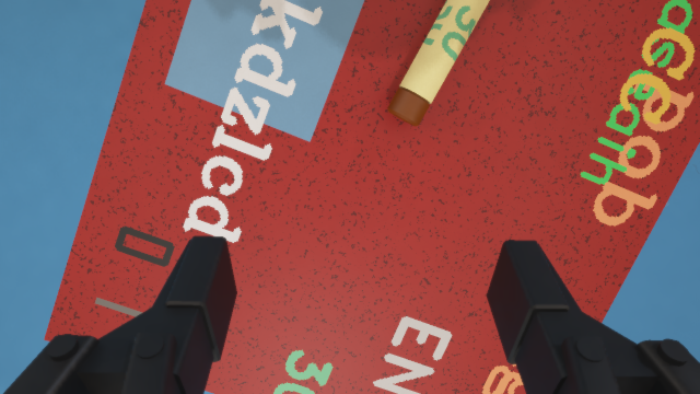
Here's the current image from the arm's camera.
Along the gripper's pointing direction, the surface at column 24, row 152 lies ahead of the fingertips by 8.4 centimetres.
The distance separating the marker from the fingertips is 9.9 centimetres.
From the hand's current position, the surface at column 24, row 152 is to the left.
